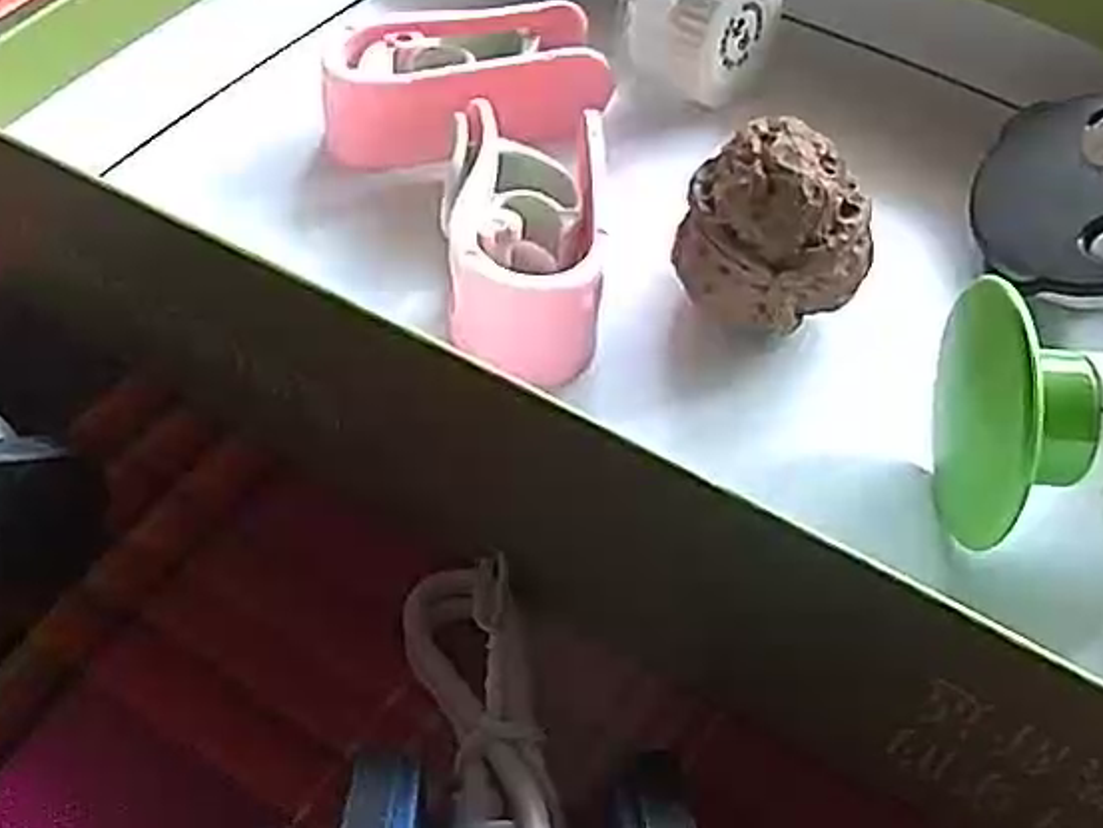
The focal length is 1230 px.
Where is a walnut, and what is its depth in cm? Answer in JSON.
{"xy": [780, 220], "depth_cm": 15.3}
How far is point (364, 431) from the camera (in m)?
0.140
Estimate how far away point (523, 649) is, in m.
0.136
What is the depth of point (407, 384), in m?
0.128
